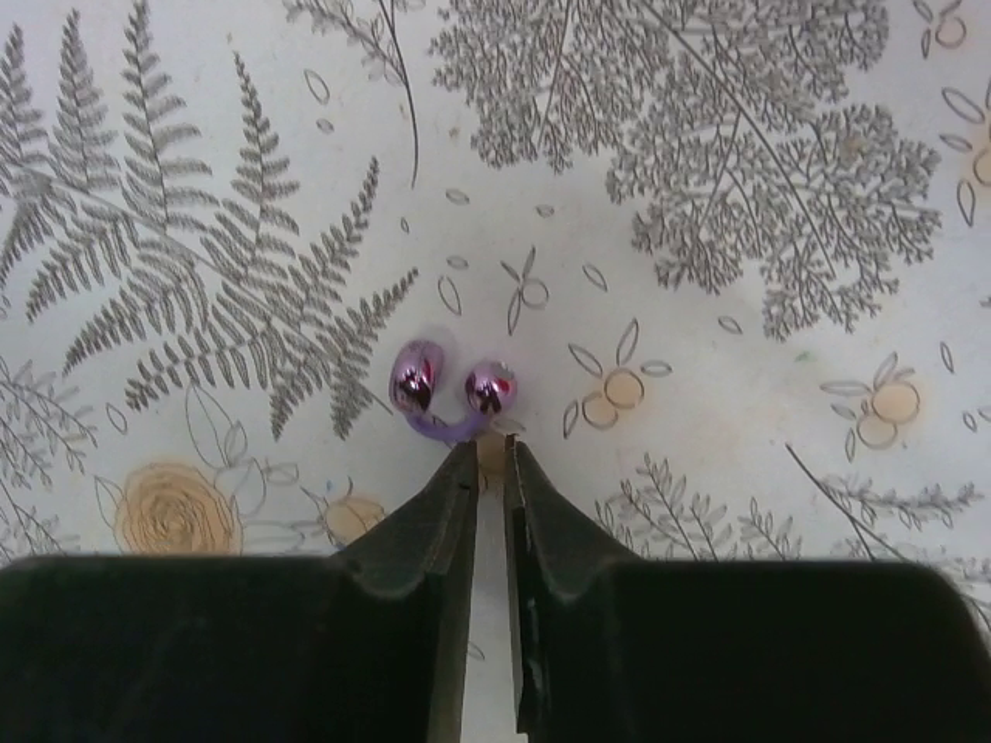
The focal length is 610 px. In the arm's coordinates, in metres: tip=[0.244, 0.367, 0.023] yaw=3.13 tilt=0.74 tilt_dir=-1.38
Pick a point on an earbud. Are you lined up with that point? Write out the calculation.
Earbud: at (490, 386)
Where the gripper would land if lowered straight down: (495, 449)
Gap right in the picture ≈ 0.000 m
Gap up in the picture ≈ 0.017 m
Picture right, in the arm's axes = (cos(yaw), sin(yaw)) = (cos(3.13), sin(3.13)) = (-1.000, 0.012)
Picture up, in the arm's axes = (-sin(yaw), cos(yaw)) = (-0.012, -1.000)
Move = gap right · picture right + gap up · picture up = 0.000 · (-1.000, 0.012) + 0.017 · (-0.012, -1.000) = (0.000, -0.017) m
Target = tip + move = (0.244, 0.367) + (0.000, -0.017) = (0.244, 0.350) m
Length of the move = √(0.000² + (-0.017)²) = 0.017 m
Lined up (within 0.02 m)? 0.017 < 0.02, so yes
